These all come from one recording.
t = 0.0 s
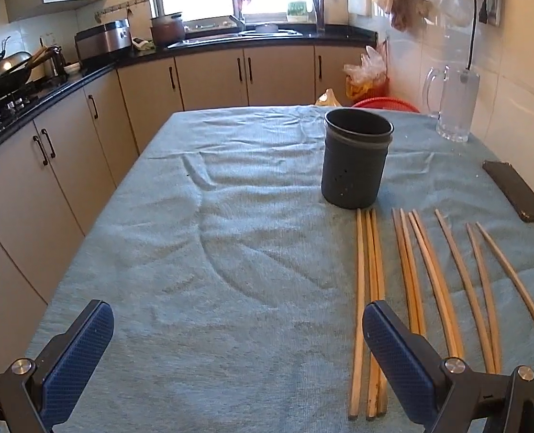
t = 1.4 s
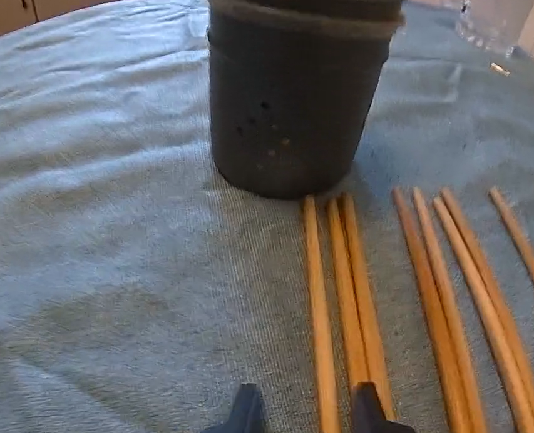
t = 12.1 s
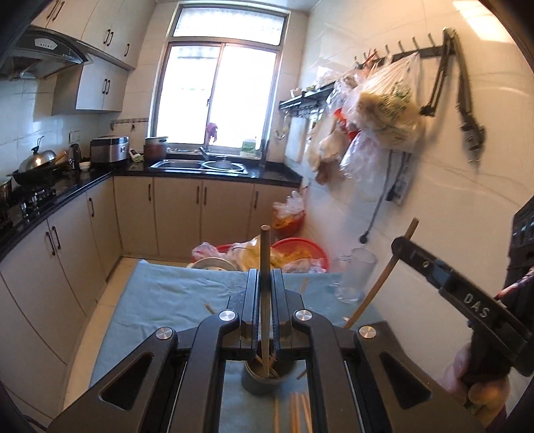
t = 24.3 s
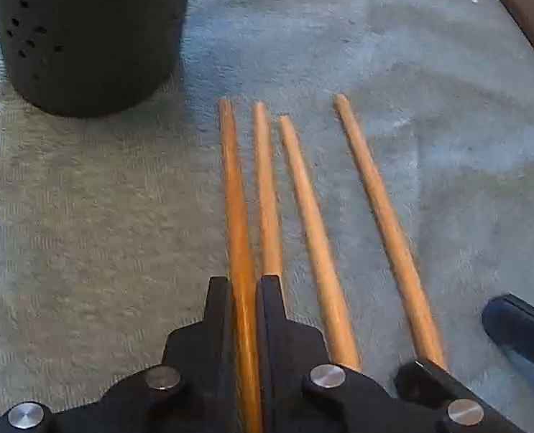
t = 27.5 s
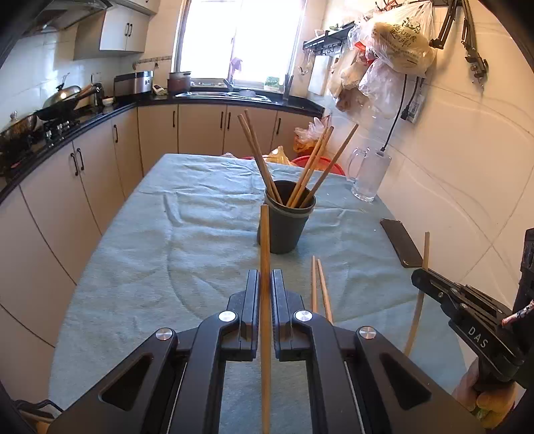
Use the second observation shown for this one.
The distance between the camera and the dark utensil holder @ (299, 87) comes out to 136 mm.
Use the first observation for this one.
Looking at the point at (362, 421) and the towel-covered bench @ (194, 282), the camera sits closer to the point at (362, 421).
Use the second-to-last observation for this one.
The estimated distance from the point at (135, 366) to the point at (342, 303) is 66 mm.
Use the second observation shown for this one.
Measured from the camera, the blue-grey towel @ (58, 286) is 147 mm away.
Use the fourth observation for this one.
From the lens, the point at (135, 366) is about 118 mm away.
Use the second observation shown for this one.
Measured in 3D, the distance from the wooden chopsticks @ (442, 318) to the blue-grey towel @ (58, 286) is 162 mm.
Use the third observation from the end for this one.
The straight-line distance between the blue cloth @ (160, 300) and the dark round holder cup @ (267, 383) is 326 mm.
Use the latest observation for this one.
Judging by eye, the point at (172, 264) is 290 mm from the camera.
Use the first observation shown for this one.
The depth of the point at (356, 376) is 192 mm.
